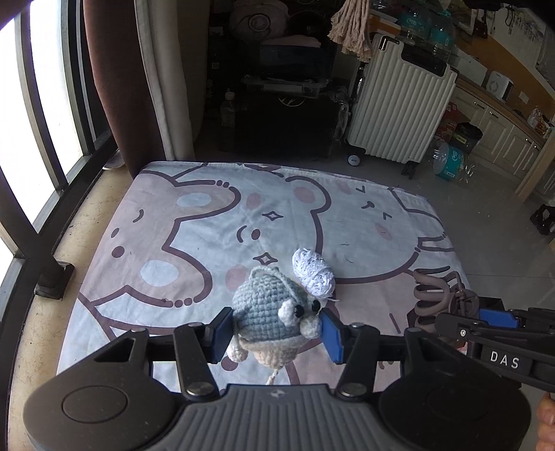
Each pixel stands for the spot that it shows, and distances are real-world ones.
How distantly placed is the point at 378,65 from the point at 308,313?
888 millimetres

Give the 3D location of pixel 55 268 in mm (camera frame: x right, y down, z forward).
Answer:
(-420, 31, 356)

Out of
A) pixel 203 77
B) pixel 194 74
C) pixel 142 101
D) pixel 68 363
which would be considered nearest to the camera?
pixel 68 363

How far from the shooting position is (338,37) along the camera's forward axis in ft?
1.053

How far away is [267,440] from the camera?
0.043m

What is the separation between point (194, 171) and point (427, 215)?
1.820 ft

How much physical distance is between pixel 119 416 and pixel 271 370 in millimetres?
282

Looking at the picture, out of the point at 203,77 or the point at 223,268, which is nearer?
the point at 223,268

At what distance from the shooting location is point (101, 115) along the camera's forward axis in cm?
48.1

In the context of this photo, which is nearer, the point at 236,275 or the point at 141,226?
the point at 236,275

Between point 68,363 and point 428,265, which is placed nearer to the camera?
point 68,363

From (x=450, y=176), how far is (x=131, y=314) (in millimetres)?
1346

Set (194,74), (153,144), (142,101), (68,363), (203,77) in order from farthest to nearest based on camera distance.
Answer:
(203,77)
(194,74)
(153,144)
(142,101)
(68,363)

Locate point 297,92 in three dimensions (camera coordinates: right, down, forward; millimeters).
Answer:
(68, -523, 730)

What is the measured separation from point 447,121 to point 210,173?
1.273 metres

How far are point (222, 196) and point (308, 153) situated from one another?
51.0 centimetres

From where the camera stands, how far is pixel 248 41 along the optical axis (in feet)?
2.121

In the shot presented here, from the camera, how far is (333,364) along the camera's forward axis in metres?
0.314

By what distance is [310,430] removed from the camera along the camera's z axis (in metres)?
0.046

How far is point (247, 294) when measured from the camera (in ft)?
0.469

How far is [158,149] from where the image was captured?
1.659 feet

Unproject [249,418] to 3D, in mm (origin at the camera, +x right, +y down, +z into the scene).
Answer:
(-6, 38, 50)

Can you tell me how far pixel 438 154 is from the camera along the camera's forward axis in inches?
39.82
